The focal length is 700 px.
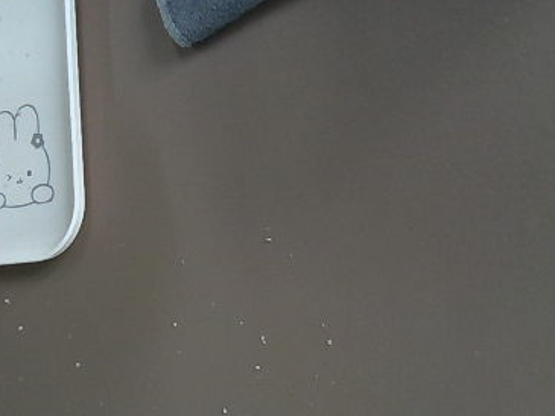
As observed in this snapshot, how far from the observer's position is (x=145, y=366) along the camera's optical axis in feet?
1.259

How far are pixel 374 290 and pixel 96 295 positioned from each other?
16.8cm

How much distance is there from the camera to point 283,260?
1.153ft

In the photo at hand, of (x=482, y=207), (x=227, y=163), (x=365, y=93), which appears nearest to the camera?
(x=482, y=207)

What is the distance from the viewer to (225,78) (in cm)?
37.5

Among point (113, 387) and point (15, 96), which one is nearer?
point (113, 387)

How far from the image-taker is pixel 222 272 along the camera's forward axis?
0.367m

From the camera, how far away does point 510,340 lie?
0.990 ft

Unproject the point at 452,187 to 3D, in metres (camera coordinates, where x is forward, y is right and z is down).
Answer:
(0.318, 0.077, -0.009)

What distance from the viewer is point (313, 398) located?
13.32 inches

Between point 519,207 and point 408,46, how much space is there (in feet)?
0.294

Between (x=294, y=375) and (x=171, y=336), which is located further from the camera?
(x=171, y=336)

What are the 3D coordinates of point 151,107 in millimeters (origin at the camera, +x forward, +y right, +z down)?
(395, -71, -56)

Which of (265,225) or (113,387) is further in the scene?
(113,387)

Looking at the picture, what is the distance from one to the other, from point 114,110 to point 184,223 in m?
0.083

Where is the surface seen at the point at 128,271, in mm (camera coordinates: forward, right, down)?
(394, -85, 36)

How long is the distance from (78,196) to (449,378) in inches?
8.89

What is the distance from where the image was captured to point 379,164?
0.334 metres

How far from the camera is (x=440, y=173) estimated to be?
12.66 inches

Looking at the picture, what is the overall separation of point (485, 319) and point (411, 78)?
0.114 metres

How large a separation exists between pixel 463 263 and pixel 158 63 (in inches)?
7.84

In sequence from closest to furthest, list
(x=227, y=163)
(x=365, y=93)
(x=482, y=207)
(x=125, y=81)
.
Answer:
(x=482, y=207) < (x=365, y=93) < (x=227, y=163) < (x=125, y=81)

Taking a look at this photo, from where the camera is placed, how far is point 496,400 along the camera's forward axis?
0.302 metres
